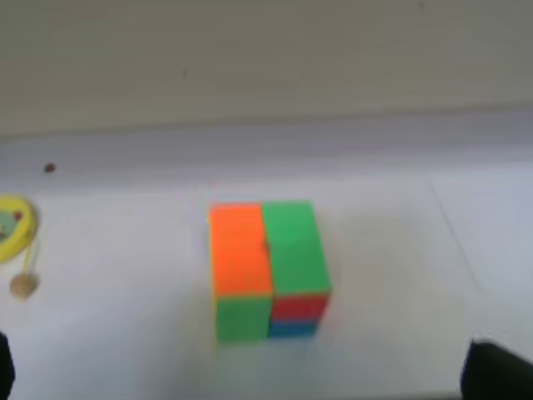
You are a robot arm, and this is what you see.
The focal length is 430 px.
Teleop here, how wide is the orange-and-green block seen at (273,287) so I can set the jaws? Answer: Maybe 5.1 cm.
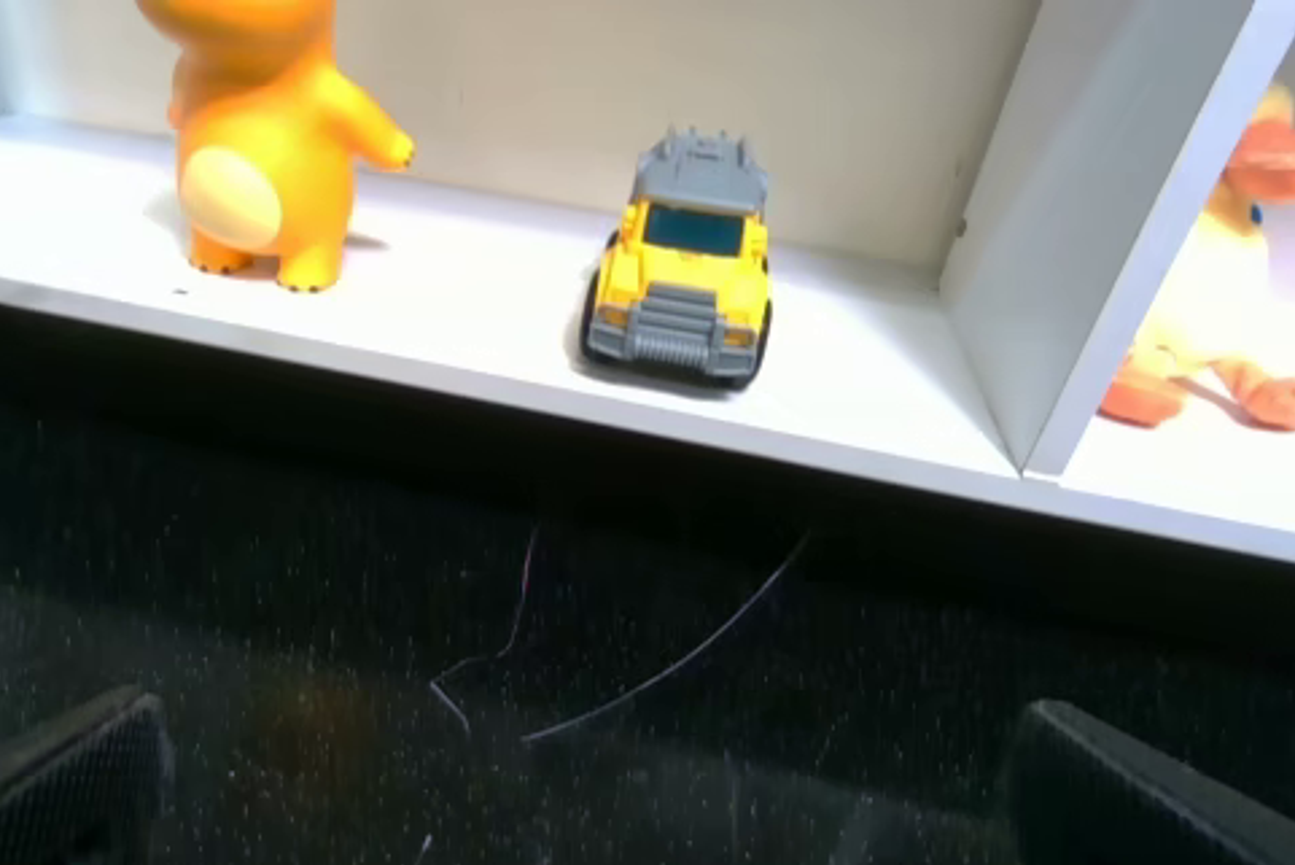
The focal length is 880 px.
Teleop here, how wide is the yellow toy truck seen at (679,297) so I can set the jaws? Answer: Maybe 5.3 cm.
